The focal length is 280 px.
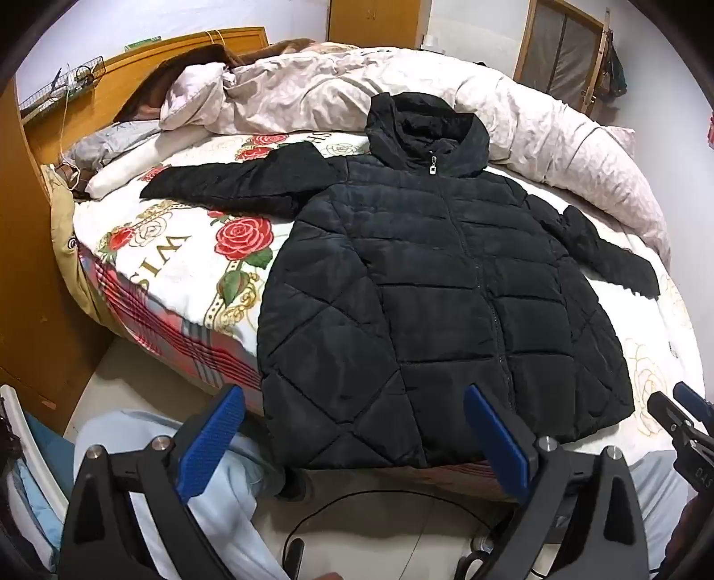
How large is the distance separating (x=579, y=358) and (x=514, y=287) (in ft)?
0.433

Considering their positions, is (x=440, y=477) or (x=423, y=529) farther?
(x=423, y=529)

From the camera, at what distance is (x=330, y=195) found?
0.384m

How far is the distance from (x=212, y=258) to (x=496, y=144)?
2.364 ft

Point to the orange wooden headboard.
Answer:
(165,55)

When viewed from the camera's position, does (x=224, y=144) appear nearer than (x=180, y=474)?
No

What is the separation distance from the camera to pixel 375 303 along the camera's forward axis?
28.2 cm

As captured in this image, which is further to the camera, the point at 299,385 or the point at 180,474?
the point at 299,385

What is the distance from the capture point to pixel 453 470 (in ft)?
0.899

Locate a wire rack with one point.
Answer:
(63, 89)

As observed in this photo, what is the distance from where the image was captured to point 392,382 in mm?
245

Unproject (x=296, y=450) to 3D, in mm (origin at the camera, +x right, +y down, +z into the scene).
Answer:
(-45, 116, 196)

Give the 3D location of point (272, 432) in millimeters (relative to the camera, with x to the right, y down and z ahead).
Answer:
(-66, 103, 200)

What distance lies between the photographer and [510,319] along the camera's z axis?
0.918 ft

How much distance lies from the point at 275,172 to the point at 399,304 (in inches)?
11.80

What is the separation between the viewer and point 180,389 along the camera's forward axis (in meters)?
0.593

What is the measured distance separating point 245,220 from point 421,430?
378 millimetres

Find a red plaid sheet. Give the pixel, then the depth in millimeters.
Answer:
(179, 330), 312 millimeters

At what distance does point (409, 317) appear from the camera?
0.277 meters

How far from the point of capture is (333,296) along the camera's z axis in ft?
0.915
